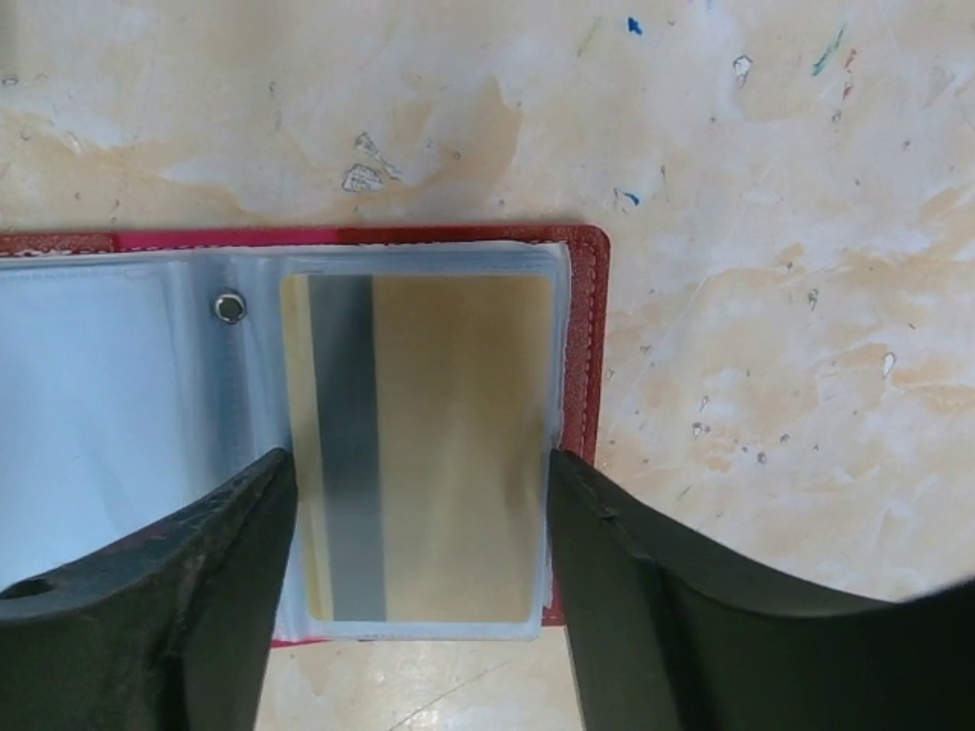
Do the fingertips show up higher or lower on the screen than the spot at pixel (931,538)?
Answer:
higher
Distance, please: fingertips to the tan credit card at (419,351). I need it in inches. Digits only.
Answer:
1.0
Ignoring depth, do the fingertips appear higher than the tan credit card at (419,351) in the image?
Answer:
no
